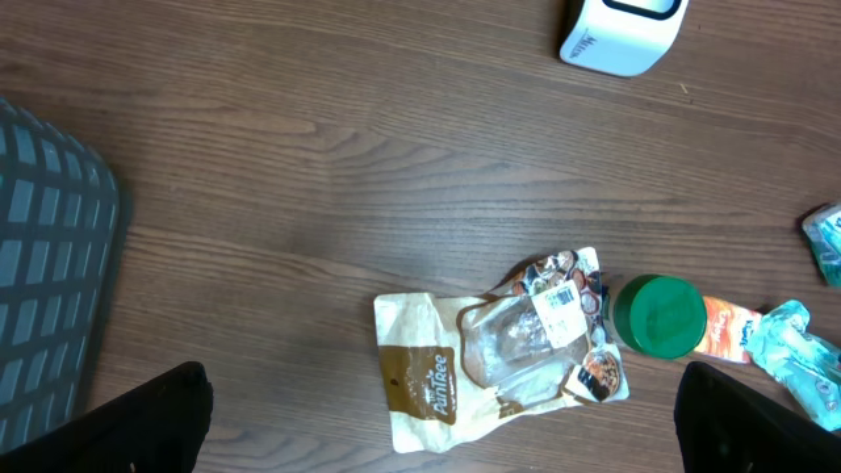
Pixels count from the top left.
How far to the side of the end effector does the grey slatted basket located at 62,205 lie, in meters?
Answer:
left by 0.23
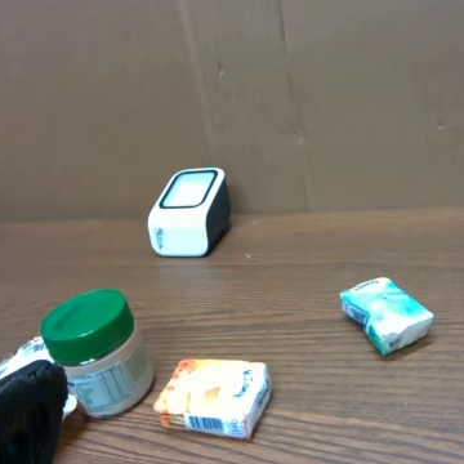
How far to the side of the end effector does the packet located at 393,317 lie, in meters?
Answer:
right by 0.09
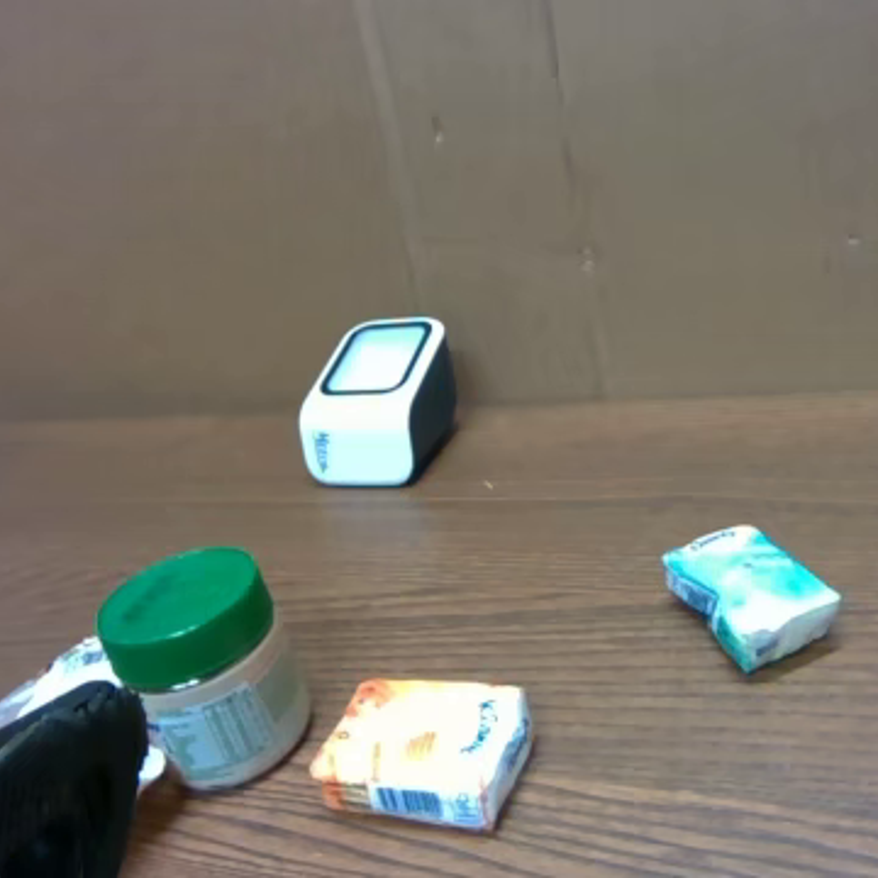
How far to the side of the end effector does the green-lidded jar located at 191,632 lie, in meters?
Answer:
left by 0.14
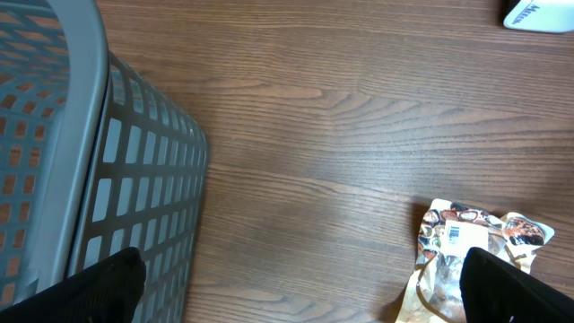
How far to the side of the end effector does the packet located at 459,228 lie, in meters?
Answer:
right by 0.21
